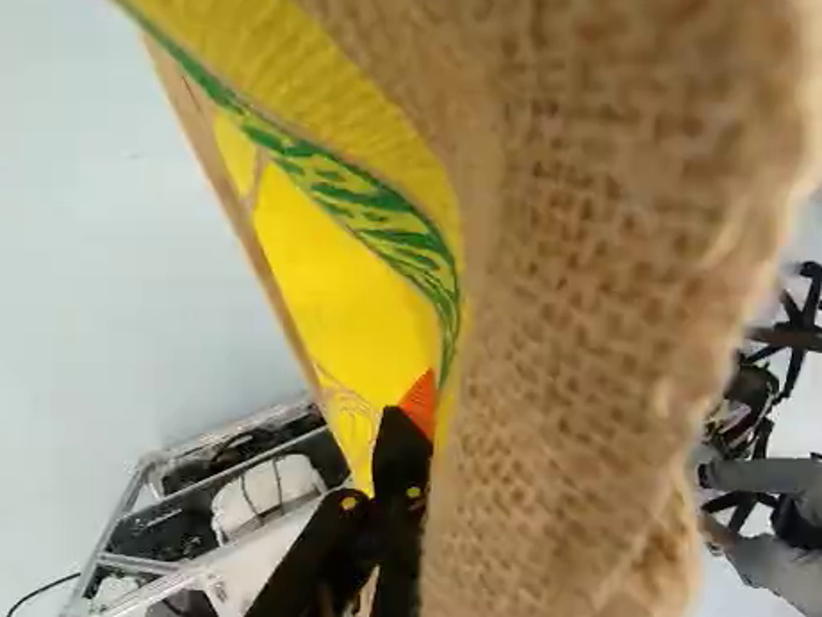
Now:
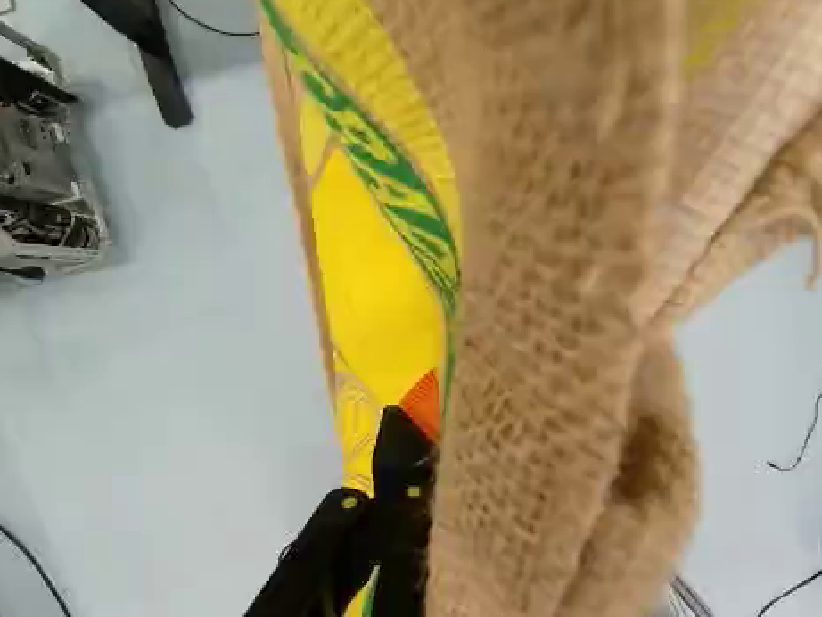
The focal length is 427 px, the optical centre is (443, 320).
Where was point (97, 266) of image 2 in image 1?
out of view
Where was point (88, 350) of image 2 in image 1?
out of view
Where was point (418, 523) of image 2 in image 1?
on the gripper
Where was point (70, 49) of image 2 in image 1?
out of view
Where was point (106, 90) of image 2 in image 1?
out of view
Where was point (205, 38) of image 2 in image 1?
out of view
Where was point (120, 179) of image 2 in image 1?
out of view
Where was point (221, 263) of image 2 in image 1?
out of view
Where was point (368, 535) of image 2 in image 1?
on the gripper
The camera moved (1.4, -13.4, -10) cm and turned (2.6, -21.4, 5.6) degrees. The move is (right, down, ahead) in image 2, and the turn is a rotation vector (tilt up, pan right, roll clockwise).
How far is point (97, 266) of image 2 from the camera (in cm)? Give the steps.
In image 1: out of view, so can't triangulate
Estimated depth ~ 113.9 cm
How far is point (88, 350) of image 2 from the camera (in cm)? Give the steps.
In image 1: out of view, so can't triangulate
Estimated depth ~ 115.6 cm
